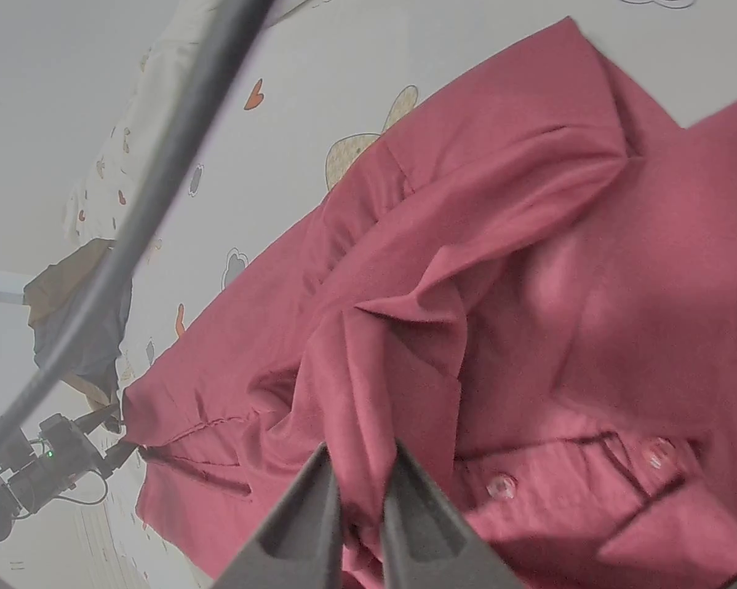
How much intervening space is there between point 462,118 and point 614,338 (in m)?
0.10

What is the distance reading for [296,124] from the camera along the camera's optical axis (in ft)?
0.76

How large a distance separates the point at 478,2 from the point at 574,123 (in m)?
0.12

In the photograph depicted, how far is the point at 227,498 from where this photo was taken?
20.8cm

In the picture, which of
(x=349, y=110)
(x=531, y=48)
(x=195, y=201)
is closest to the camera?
(x=531, y=48)

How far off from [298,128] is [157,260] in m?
0.36

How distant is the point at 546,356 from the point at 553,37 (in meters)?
0.12

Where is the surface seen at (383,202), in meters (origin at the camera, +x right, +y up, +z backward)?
(0.007, 0.041, -0.138)

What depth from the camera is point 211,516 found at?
22.6cm

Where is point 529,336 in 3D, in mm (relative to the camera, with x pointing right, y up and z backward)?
(60, -16, -111)

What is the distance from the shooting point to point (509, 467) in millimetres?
111

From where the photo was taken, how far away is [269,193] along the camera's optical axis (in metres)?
0.24

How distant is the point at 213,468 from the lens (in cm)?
24.4

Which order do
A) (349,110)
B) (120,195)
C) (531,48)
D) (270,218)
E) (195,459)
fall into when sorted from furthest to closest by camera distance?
(120,195), (195,459), (270,218), (349,110), (531,48)

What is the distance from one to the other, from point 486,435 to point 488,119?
0.12m

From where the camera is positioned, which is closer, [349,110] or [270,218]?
[349,110]

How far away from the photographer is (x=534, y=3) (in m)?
0.11

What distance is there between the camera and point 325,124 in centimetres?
20.8

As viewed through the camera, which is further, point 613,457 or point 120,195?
point 120,195

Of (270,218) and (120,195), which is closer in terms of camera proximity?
(270,218)

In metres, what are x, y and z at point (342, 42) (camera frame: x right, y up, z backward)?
(-0.020, 0.196, -0.205)

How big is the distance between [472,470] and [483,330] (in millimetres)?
59

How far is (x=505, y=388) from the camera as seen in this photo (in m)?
0.12
